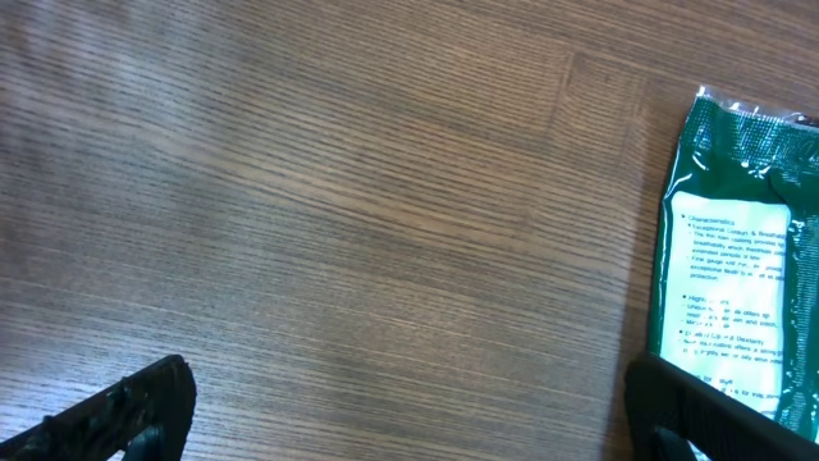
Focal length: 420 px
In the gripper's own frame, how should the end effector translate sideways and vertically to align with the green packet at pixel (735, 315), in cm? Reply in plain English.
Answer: It's 14.1 cm right and 3.8 cm down.
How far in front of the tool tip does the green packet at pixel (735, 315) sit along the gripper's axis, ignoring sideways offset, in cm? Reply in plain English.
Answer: About 7.3 cm, forward only.
